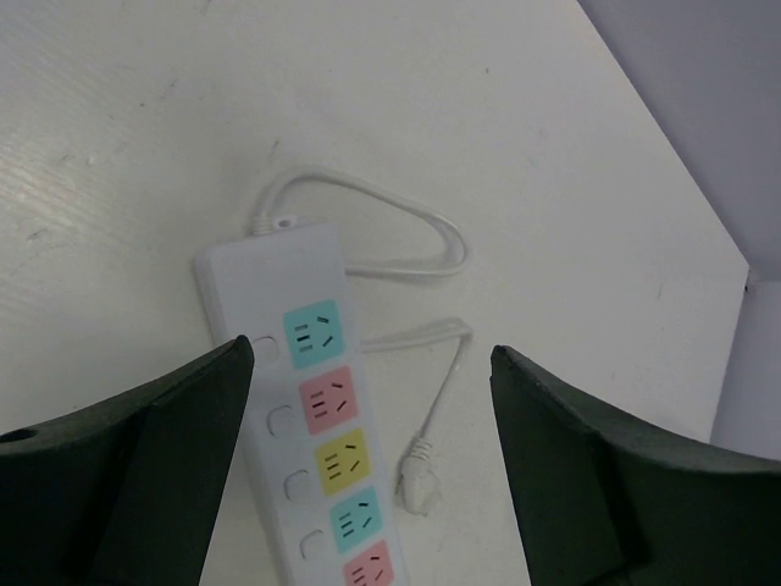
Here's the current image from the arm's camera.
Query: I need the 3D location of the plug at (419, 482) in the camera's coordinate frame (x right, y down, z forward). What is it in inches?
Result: (0.9, 5.3, 13.6)
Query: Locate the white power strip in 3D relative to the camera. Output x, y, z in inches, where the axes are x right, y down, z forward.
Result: (-2.5, -0.2, 10.2)
